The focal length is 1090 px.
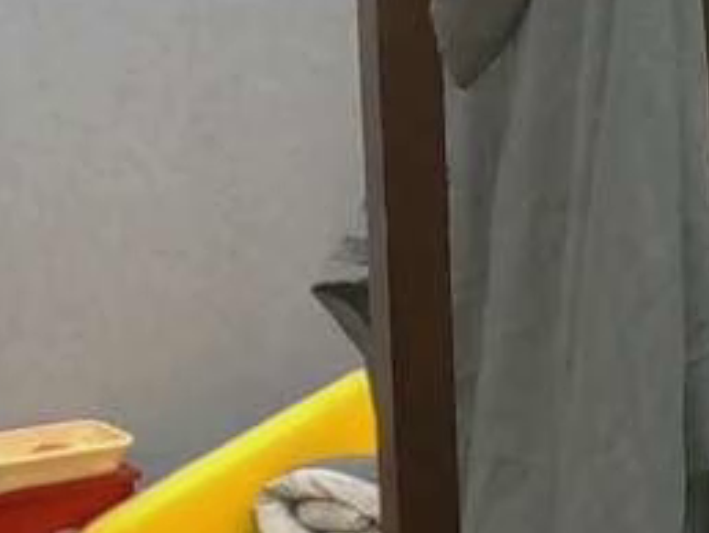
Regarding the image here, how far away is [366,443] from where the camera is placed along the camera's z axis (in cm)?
212.4

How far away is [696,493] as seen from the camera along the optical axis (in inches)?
15.61

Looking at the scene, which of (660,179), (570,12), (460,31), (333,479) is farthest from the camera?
(333,479)

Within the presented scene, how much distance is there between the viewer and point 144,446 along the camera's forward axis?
86.74 inches

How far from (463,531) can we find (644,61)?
0.251 metres

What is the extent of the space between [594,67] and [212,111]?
194.7cm

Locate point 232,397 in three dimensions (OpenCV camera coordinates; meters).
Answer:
(-0.257, 0.281, 2.321)

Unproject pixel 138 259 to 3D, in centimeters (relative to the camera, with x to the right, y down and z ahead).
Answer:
(-42.3, -0.9, 219.7)

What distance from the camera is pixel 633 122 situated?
0.374 metres

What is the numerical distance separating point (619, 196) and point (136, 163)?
74.81 inches

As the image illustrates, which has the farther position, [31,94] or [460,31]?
[31,94]

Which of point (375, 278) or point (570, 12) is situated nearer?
point (570, 12)

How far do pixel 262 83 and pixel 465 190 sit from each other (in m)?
1.844

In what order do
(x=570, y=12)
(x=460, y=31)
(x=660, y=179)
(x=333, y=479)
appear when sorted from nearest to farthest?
(x=660, y=179) < (x=570, y=12) < (x=460, y=31) < (x=333, y=479)

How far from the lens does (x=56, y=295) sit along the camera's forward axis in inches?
82.78

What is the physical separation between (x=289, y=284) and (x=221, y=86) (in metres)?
0.439

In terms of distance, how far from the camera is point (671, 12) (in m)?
0.375

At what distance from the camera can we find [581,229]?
1.301 feet

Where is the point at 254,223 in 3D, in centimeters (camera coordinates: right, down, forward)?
(-20.8, -8.6, 235.1)

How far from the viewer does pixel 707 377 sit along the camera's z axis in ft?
1.251

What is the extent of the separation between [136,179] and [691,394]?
1907 mm

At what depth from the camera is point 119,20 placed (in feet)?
7.145
